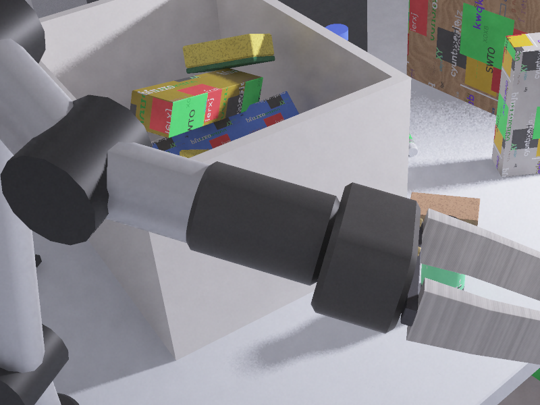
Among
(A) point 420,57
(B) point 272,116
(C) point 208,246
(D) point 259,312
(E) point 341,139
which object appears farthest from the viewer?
(A) point 420,57

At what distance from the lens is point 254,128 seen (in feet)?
3.052

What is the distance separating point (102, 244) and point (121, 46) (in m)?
0.283

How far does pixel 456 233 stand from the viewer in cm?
46.2

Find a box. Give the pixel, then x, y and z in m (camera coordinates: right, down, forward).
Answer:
(194,100), at (-0.075, -0.102, 0.817)

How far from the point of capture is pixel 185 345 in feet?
2.721

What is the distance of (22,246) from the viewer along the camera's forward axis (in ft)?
1.903

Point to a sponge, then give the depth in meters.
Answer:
[229,52], 0.924 meters

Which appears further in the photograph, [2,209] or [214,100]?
[214,100]

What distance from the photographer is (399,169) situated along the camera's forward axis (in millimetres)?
876

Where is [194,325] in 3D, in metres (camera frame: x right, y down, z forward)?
(-0.076, 0.124, 0.823)

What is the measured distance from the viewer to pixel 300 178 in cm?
80.1

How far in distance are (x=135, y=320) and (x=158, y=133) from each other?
0.217 meters

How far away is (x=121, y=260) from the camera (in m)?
0.878

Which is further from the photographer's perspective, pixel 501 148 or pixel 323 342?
pixel 501 148

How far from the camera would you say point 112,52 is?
105.9cm

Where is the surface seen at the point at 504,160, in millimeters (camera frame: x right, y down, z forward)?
(294, -53, 1022)

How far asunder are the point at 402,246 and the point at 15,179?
8.01 inches

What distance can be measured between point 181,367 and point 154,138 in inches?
16.93
